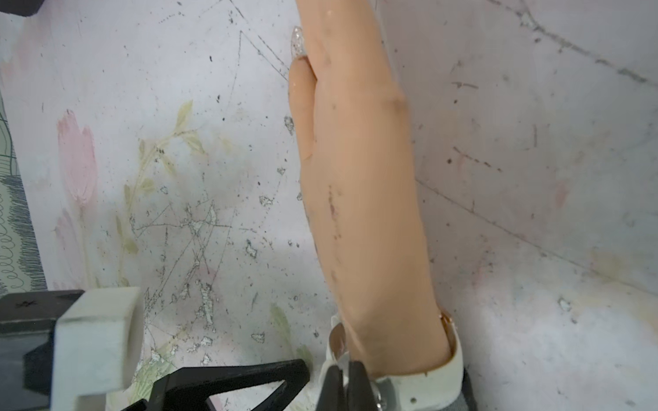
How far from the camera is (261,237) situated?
20.4 centimetres

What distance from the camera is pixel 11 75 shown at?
0.460 meters

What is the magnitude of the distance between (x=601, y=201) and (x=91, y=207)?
459 mm

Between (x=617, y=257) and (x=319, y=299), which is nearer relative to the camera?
(x=617, y=257)

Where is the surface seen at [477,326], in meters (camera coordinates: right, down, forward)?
(0.068, 0.052, 0.131)

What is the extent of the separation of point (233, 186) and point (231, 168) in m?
0.012

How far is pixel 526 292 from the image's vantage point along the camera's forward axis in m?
0.119

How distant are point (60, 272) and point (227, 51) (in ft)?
1.556

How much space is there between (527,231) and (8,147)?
758 mm

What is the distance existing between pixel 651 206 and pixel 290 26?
17.6 centimetres

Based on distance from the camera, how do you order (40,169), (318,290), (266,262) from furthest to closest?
(40,169) → (266,262) → (318,290)

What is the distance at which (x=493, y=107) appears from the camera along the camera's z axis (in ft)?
0.386

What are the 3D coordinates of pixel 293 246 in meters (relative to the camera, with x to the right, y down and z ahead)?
(-0.022, 0.024, 0.188)

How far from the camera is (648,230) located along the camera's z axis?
0.096 meters

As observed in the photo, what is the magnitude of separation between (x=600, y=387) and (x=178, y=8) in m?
0.313

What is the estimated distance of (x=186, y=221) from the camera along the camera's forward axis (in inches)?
9.95

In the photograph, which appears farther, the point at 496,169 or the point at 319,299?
the point at 319,299

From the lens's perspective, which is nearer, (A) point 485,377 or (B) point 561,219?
(B) point 561,219

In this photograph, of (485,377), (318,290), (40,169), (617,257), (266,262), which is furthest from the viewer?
(40,169)

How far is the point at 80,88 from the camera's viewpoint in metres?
0.332

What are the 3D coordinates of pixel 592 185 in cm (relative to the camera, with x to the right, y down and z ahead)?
(9.6, -0.7, 10.3)

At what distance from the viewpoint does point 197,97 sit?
223 millimetres

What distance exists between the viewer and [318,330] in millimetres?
186
